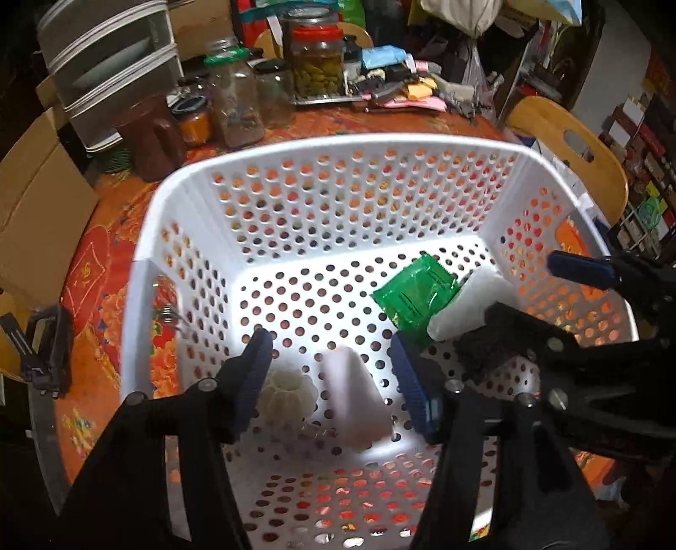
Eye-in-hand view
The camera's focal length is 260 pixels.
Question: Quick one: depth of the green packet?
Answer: Roughly 21.0 cm

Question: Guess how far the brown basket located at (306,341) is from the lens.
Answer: No brown basket in view

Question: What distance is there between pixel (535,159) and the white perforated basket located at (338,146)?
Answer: Roughly 17.5 cm

